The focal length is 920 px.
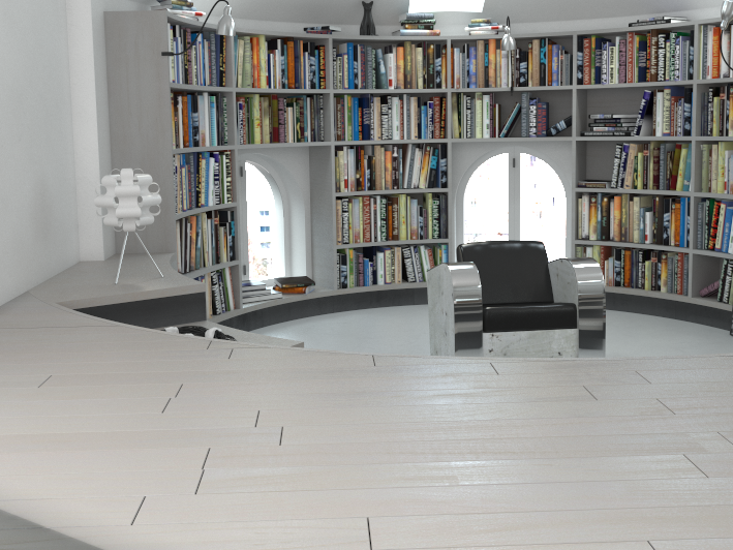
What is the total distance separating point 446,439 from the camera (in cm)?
210

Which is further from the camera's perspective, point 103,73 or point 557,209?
point 557,209

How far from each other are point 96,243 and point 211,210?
113 cm

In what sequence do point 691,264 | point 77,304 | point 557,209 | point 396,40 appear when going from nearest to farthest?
point 77,304
point 691,264
point 396,40
point 557,209

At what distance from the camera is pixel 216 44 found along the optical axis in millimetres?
5925

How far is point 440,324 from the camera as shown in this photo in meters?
5.09

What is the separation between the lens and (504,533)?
1.62m

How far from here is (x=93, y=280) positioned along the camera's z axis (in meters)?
4.33

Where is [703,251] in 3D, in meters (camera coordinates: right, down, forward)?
(2.29, -0.16, 6.23)

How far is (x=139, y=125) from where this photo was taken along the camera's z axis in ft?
16.8

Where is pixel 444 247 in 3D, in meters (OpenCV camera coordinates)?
(0.60, -0.21, 7.13)

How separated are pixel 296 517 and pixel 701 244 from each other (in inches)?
205

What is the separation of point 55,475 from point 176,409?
46 cm

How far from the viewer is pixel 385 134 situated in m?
6.94

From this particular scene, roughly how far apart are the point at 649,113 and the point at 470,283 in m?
2.61

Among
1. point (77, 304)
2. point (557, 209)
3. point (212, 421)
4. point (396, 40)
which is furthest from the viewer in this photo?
point (557, 209)

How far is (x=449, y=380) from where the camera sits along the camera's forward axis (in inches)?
101

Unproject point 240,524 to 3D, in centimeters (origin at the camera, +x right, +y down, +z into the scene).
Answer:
(-23, 45, 167)

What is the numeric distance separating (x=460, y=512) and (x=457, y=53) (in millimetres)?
5586

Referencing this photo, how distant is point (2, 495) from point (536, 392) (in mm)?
1328

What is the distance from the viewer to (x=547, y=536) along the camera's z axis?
161cm

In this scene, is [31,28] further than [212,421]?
Yes

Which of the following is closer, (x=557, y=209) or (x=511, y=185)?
(x=511, y=185)
